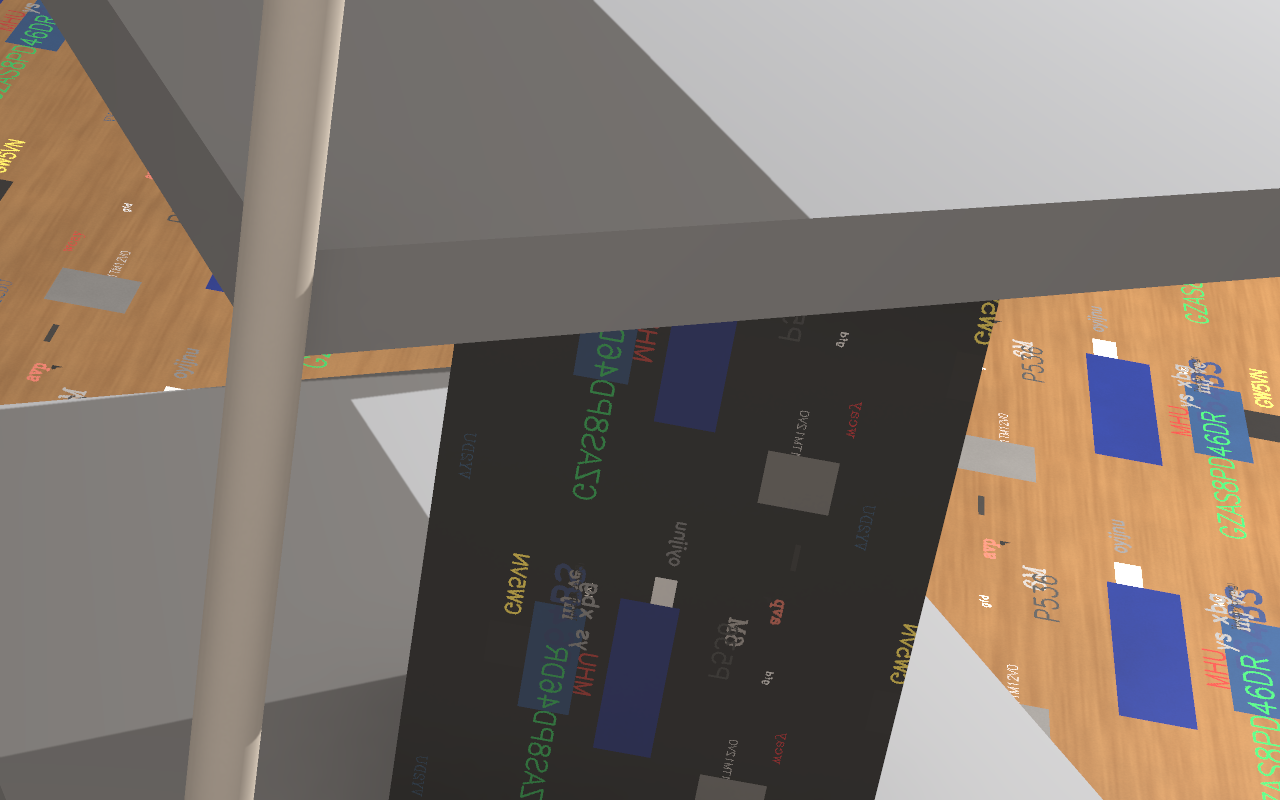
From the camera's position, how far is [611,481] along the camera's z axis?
0.527m

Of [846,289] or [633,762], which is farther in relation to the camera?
[633,762]

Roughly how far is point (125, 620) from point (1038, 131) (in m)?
0.257

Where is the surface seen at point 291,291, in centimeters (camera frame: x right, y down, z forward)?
(-4.8, -1.5, 38.9)

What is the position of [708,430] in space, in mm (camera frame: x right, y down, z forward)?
(12, 6, 520)

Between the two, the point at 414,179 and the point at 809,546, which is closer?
the point at 414,179

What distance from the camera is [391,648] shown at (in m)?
0.636

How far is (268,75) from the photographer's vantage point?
0.374m

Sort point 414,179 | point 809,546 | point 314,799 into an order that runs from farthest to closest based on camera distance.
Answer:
point 314,799
point 809,546
point 414,179

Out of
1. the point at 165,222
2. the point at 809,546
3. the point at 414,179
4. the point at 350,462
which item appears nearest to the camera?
the point at 414,179

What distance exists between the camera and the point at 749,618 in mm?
539

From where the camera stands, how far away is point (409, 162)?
1.386 feet

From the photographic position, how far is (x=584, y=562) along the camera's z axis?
536 mm

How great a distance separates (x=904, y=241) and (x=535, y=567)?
129 millimetres

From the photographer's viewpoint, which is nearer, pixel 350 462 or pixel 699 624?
pixel 699 624

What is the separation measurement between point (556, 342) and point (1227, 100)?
12.6 centimetres

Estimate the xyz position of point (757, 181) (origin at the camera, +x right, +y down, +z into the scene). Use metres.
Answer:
(0.018, -0.033, 0.436)

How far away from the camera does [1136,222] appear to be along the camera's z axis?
0.456 meters

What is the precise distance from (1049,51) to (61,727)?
0.249 metres

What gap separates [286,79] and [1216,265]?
17.2 cm

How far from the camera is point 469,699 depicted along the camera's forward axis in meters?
0.553

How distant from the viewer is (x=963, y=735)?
64.2cm

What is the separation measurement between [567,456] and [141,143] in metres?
0.114
